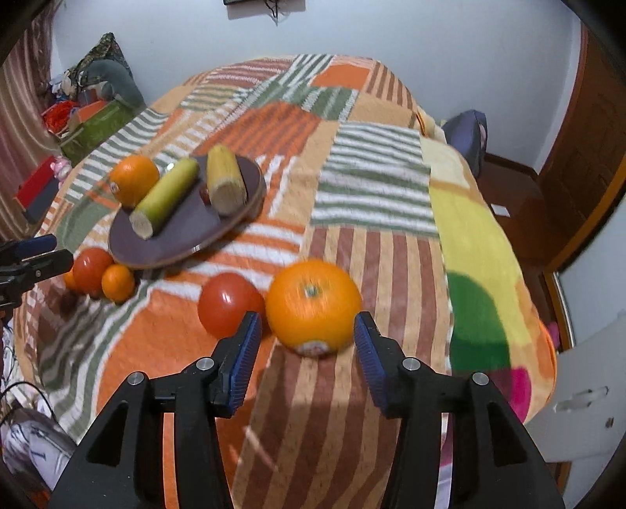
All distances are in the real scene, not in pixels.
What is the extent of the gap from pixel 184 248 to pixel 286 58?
650mm

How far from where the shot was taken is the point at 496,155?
125.2 cm

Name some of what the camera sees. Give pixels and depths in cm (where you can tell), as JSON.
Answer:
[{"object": "large orange", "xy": [313, 305], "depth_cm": 13.5}, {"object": "dark round plate", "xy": [172, 242], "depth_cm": 21.1}, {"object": "big stickered orange", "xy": [134, 179], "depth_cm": 20.6}, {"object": "white cabinet", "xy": [587, 399]}]

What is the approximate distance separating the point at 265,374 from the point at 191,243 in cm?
13.1

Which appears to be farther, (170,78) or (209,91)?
(170,78)

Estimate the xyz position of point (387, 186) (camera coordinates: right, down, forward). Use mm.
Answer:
(89, -81, 249)

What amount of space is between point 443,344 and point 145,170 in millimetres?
335

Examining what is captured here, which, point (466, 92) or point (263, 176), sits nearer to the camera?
point (263, 176)

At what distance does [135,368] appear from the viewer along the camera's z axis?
12.5 centimetres

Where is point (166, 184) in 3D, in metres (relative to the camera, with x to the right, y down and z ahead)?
(-0.156, -0.084, 0.227)

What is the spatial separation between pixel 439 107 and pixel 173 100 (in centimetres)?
141.5

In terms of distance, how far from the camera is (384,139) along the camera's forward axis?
30.4 centimetres

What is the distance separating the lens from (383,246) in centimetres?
19.8

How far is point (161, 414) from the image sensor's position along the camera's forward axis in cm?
6.1

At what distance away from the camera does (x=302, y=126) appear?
33.8cm

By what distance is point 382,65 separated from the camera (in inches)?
20.20

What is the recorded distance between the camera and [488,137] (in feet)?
3.795

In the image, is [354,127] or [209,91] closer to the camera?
[354,127]
